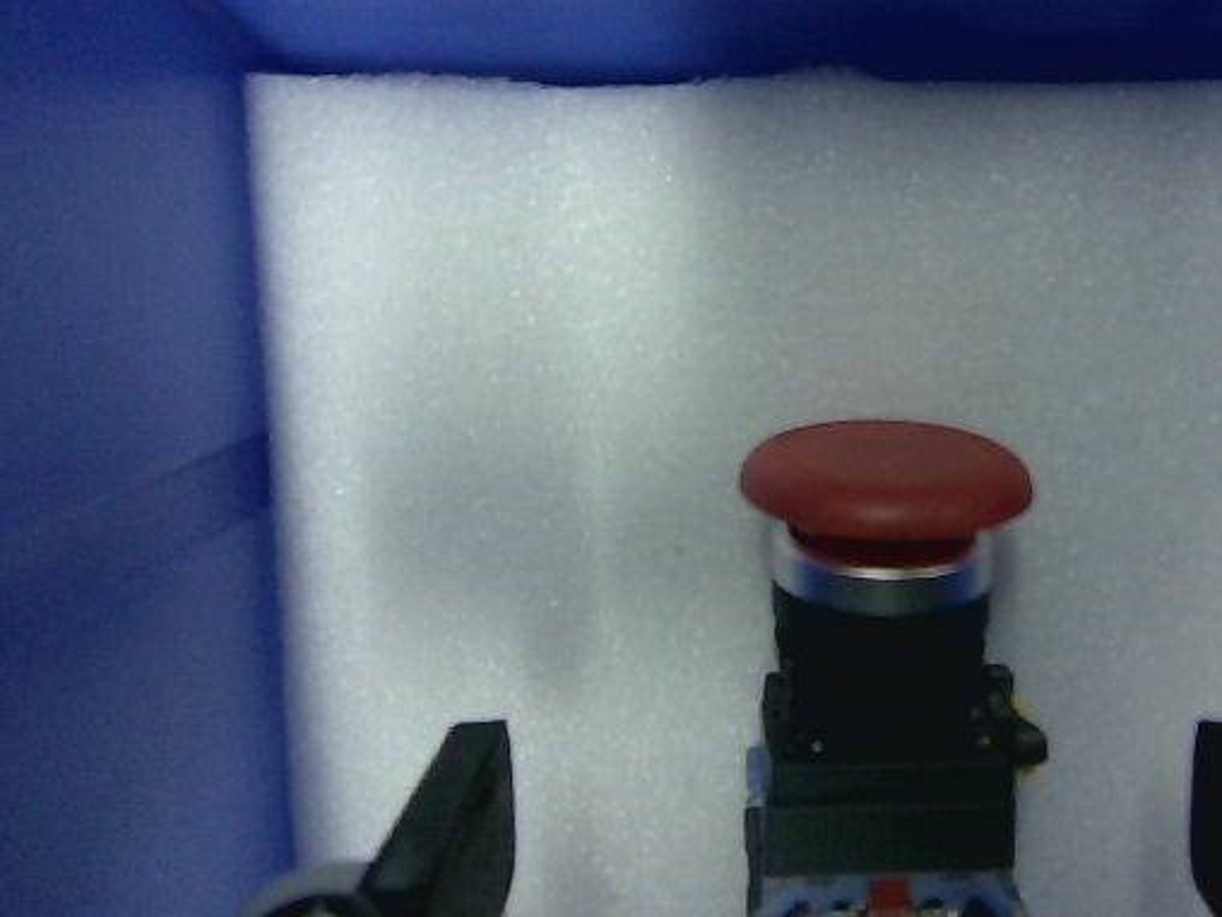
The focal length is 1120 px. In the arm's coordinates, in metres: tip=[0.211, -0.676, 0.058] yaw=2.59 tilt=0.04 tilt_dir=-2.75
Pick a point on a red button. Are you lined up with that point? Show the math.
Red button: at (888, 679)
Going straight down, the gripper lands at: (862, 744)
Error right in the picture ≈ 0.003 m
Error up in the picture ≈ 0.016 m
Picture right, in the arm's axes = (cos(yaw), sin(yaw)) = (cos(2.59), sin(2.59)) = (-0.852, 0.524)
Picture up, in the arm's axes = (-sin(yaw), cos(yaw)) = (-0.524, -0.852)
Move = error right × picture right + error up × picture up = 0.003 × (-0.852, 0.524) + 0.016 × (-0.524, -0.852) = (-0.011, -0.012) m
New position = tip + move = (0.211, -0.676) + (-0.011, -0.012) = (0.200, -0.688) m
Length of the move = √((-0.011)² + (-0.012)²) = 0.016 m
Lined up (within 0.02 m)? 0.016 < 0.02, so yes
